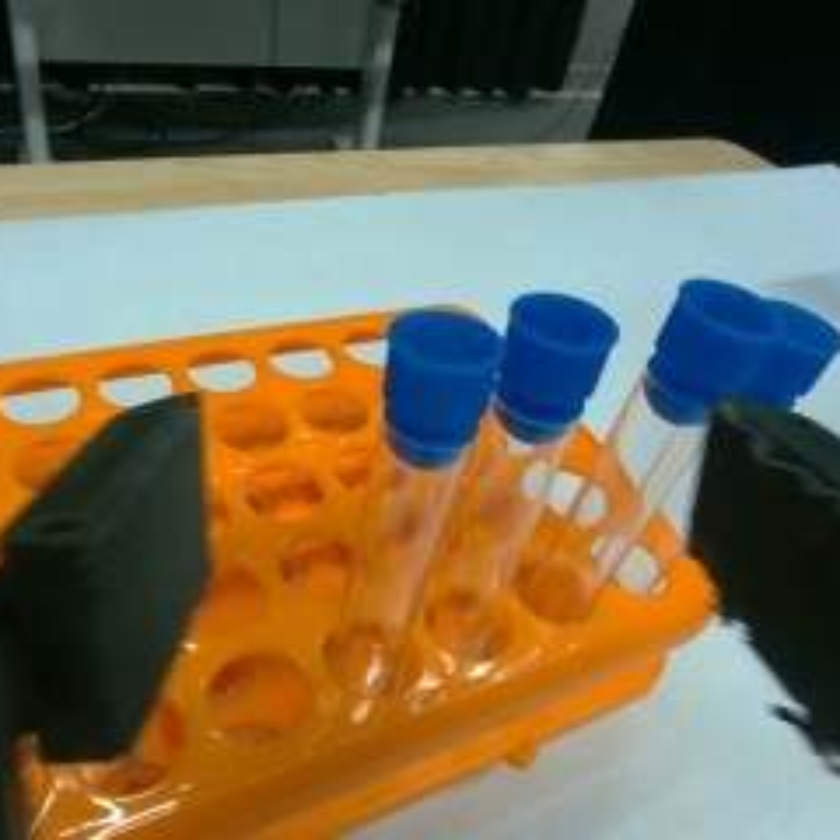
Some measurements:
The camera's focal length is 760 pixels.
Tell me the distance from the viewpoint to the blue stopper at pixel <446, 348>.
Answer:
0.106 meters
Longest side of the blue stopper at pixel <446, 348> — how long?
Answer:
0.023 meters
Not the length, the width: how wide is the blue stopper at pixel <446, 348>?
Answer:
0.014 meters
